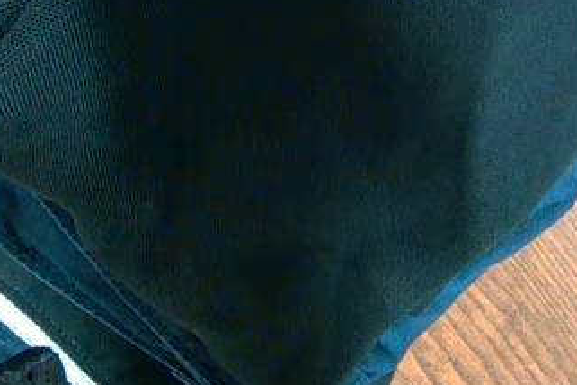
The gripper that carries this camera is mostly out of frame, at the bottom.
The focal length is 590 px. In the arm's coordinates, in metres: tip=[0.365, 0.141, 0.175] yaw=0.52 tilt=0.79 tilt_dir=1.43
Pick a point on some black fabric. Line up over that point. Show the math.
Black fabric: pixel (286, 76)
Where the gripper would land: (179, 320)
Gap right in the image ≈ 0.017 m
Gap up in the image ≈ 0.068 m
Image right, in the arm's axes = (cos(yaw), sin(yaw)) = (cos(0.52), sin(0.52)) = (0.868, 0.497)
Image up, in the arm's axes = (-sin(yaw), cos(yaw)) = (-0.497, 0.868)
Move = gap right × image right + gap up × image up = 0.017 × (0.868, 0.497) + 0.068 × (-0.497, 0.868) = (-0.019, 0.067) m
New position = tip + move = (0.365, 0.141) + (-0.019, 0.067) = (0.346, 0.208) m
Length of the move = √((-0.019)² + 0.067²) = 0.070 m
Lined up already (within 0.02 m)? 0.070 ≥ 0.02, so no
